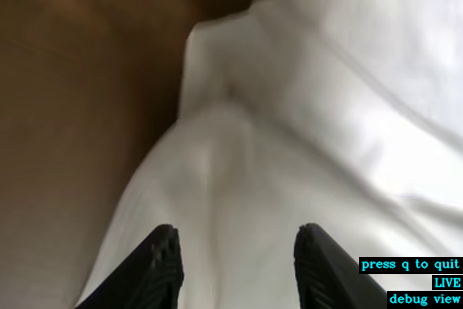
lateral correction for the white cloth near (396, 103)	right
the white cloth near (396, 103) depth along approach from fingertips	130 mm
